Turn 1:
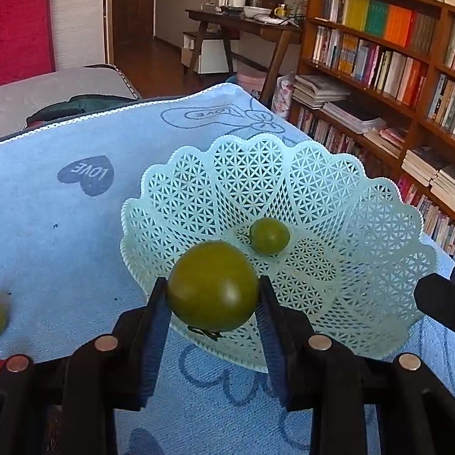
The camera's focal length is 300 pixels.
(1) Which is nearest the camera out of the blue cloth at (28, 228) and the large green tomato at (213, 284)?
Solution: The large green tomato.
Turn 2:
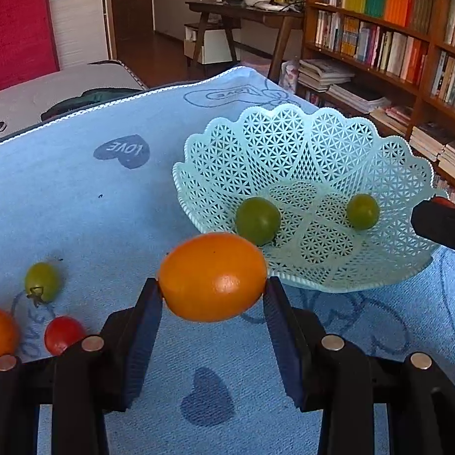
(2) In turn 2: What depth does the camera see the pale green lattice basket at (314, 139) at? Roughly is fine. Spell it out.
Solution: Twenty-nine centimetres.
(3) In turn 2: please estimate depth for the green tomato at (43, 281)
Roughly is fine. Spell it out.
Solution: Eighteen centimetres.
